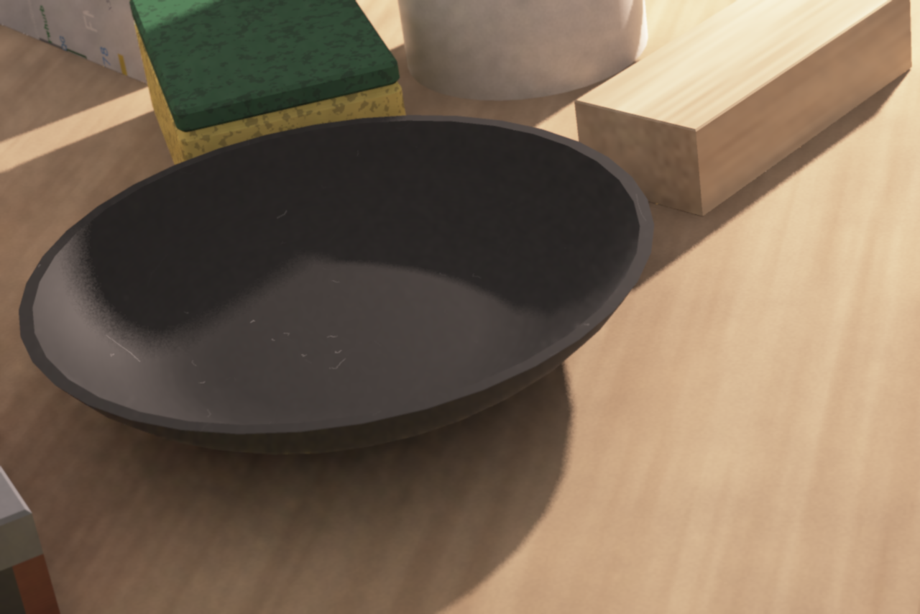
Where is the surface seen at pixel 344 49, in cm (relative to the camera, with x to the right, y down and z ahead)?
(-2.9, -6.4, 52.1)

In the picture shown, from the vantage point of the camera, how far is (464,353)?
44.7 cm

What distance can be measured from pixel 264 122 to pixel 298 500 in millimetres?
126

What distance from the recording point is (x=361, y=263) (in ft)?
1.60

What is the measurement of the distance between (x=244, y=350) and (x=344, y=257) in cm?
4.3

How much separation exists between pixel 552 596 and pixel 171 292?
141mm

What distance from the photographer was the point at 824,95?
0.52m

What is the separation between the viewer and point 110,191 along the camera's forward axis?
54.9cm

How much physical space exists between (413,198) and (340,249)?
0.02m

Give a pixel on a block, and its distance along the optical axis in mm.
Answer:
(742, 93), 496 mm

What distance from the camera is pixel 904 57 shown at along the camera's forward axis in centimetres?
54.6

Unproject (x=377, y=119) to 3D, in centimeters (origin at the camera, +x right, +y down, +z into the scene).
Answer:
(-2.0, -4.5, 50.6)

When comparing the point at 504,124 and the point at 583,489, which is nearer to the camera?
the point at 583,489

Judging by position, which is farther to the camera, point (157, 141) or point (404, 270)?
point (157, 141)

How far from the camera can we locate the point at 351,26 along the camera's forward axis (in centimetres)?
53.4

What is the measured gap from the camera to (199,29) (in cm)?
54.6

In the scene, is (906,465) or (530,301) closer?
(906,465)

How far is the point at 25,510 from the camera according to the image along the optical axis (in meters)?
0.37
